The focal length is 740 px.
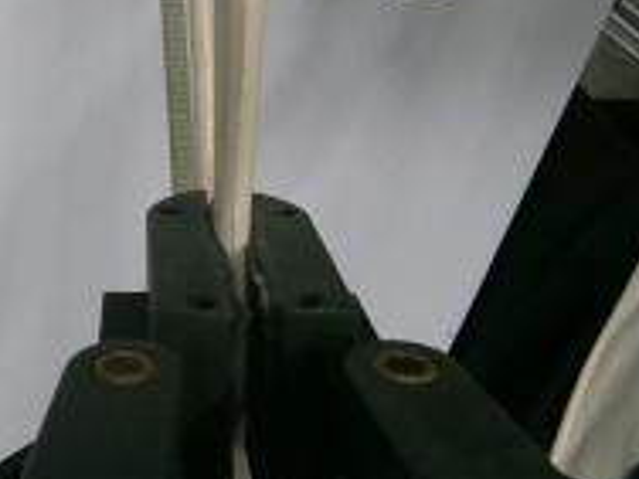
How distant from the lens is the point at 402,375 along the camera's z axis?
0.256 ft

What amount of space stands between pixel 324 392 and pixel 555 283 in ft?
0.940

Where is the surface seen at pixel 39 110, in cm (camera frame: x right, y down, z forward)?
(-8.5, -4.0, 21.5)

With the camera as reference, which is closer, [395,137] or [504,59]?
[395,137]

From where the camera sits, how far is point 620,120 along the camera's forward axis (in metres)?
0.448

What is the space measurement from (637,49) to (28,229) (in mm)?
1498

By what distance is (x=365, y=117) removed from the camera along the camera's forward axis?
10.54 inches

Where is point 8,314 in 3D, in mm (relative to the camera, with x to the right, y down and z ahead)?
(-87, 21, 195)

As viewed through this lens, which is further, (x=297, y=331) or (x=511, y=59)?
(x=511, y=59)

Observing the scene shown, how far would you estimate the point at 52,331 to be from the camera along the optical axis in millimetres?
200

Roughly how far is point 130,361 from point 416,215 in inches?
7.78

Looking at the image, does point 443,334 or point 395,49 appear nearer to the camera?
point 443,334

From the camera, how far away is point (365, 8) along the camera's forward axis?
281 millimetres

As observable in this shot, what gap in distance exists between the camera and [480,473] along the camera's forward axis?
0.065 metres

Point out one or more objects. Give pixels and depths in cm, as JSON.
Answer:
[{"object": "thin cream bar", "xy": [239, 56], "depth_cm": 8.8}]

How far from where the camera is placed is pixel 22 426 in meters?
0.189

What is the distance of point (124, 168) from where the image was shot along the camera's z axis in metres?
0.223

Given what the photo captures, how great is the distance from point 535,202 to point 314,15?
159 millimetres
